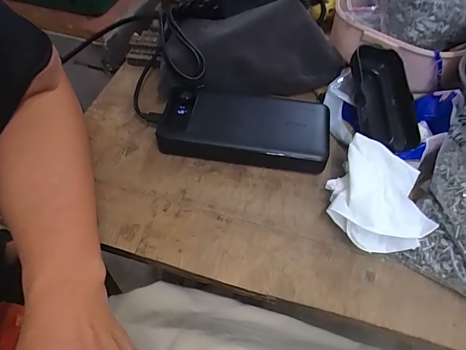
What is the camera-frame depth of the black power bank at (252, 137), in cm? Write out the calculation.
Edge pixels: (161, 117), (329, 140)
Real span across the view ≈ 16.0 cm
Apparent span = √((329 - 161)² + (140 - 117)²) = 170 px
Focal length ≈ 360 px
Distance from the camera = focal length · real span / apparent span = 360 · 16.0 / 170 = 33.9 cm
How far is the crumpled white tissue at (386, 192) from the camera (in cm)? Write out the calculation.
Edge pixels: (328, 180), (418, 246)
Real span across the view ≈ 9.0 cm
Apparent span = √((418 - 328)² + (246 - 180)²) = 112 px
Distance from the camera = focal length · real span / apparent span = 360 · 9.0 / 112 = 28.9 cm
